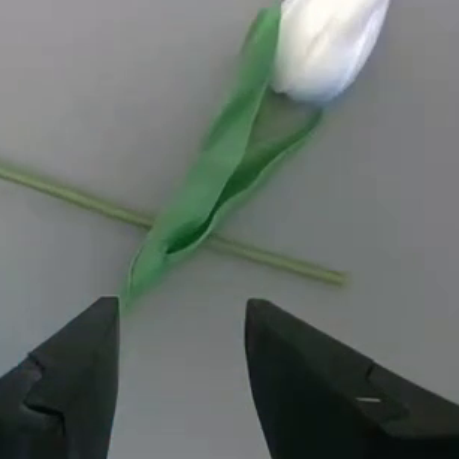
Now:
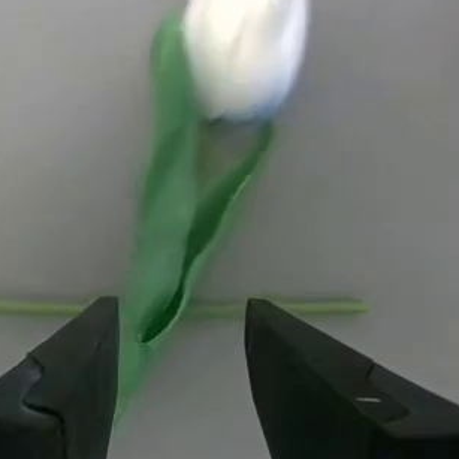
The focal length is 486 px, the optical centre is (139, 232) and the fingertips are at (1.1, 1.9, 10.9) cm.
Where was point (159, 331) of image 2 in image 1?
[182, 247]
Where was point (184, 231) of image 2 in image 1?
[227, 175]
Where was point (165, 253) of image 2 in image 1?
[206, 187]
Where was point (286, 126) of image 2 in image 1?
[333, 116]
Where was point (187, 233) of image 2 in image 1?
[228, 178]
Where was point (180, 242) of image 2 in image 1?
[220, 183]
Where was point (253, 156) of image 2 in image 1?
[301, 131]
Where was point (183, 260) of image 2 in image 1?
[217, 198]
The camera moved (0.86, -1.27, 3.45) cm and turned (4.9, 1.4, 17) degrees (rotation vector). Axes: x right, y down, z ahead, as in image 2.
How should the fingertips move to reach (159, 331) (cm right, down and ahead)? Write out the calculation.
Same point in image 1: (182, 247)
Lens distortion: small
Without the rotation = (182, 247) rotated by (-4.9, -1.4, -17) degrees = (179, 277)
Disparity in y = 277 - 331 = -54 px
Pixels from centre = 277 - 232 = 45 px
Depth = (focal length * move down - pixels from centre * move ahead) / disparity = (486 * (-1.27) - 45 * 3.45) / (-54) = (-617.22 - 155.25) / (-54) = -772.47 / (-54) = 14.3 cm
Right of the camera = (x - centre x) * depth / focal length = (159 - 139) * 14.3 / 486 = 0.6 cm
Down from the camera = (y - centre y) * depth / focal length = (331 - 232) * 14.3 / 486 = 2.9 cm
From the fingertips = (right, down, depth) - fingertips = (0.6, 2.9, 14.3) - (1.1, 1.9, 10.9) = (-0.5, 1.0, 3.4) cm
Is that point where the fingertips would close? no
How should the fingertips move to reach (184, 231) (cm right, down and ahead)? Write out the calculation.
Same point in image 1: (227, 175)
Lens distortion: small
Without the rotation = (227, 175) rotated by (-4.9, -1.4, -17) degrees = (200, 195)
Disparity in y = 195 - 231 = -36 px
Pixels from centre = 195 - 232 = -37 px
Depth = (focal length * move down - pixels from centre * move ahead) / disparity = (486 * (-1.27) - (-37) * 3.45) / (-36) = (-617.22 - (-127.65)) / (-36) = -489.57 / (-36) = 13.6 cm
Right of the camera = (x - centre x) * depth / focal length = (184 - 139) * 13.6 / 486 = 1.3 cm
Down from the camera = (y - centre y) * depth / focal length = (231 - 232) * 13.6 / 486 = 0.0 cm
From the fingertips = (right, down, depth) - fingertips = (1.3, 0.0, 13.6) - (1.1, 1.9, 10.9) = (0.2, -1.9, 2.7) cm
Is that point where the fingertips would close? no
